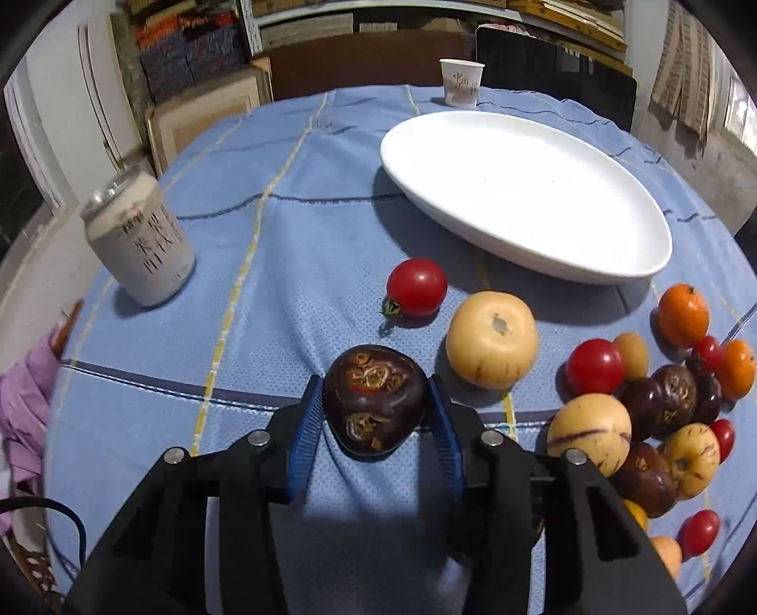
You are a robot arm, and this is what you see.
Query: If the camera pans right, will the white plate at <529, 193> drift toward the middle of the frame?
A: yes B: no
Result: A: yes
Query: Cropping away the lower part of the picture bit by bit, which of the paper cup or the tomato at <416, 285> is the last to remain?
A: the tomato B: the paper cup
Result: B: the paper cup
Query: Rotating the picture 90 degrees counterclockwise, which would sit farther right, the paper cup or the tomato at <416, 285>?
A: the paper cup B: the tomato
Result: B: the tomato
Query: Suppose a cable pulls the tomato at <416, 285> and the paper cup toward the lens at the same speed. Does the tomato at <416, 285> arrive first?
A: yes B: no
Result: A: yes
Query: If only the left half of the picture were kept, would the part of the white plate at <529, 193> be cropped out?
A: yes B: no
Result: A: yes
